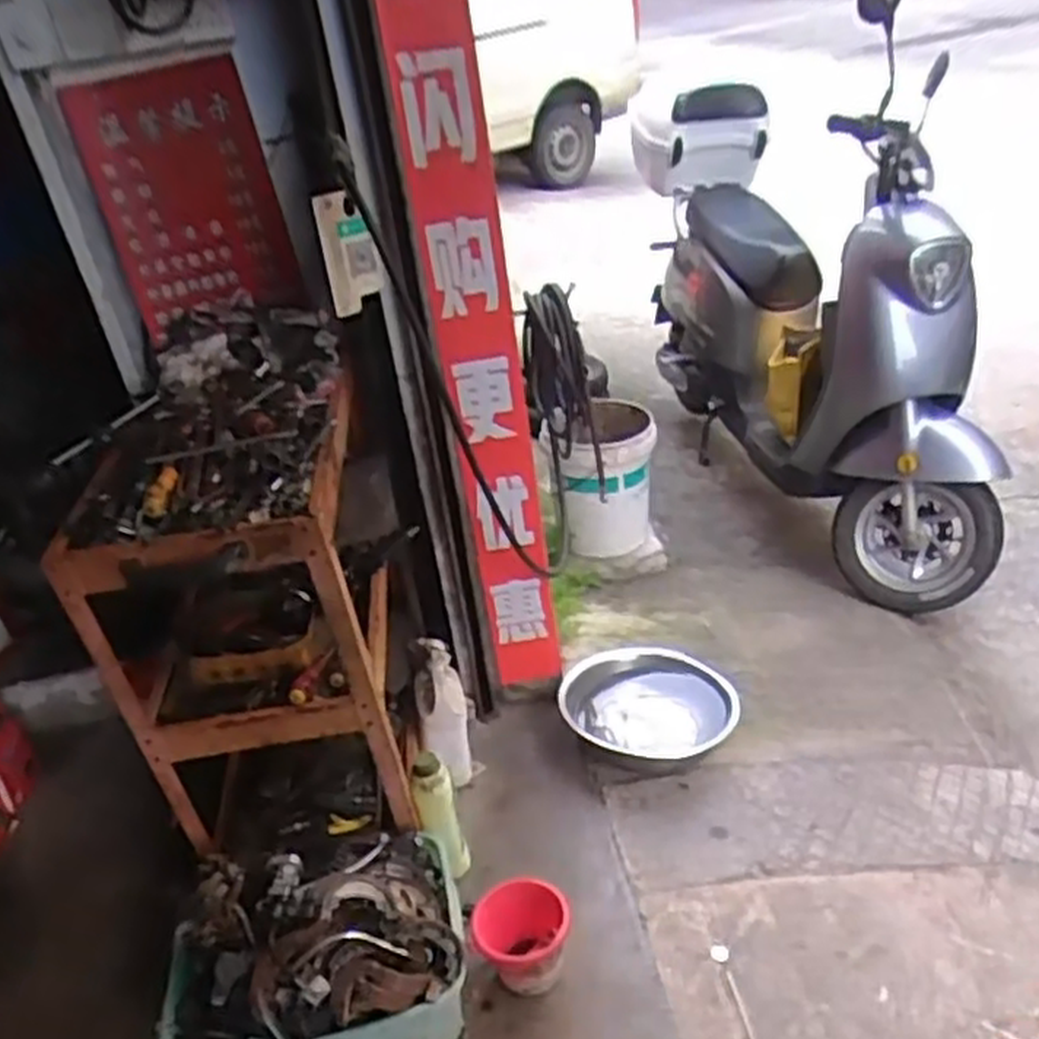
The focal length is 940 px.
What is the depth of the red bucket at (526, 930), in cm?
146.2
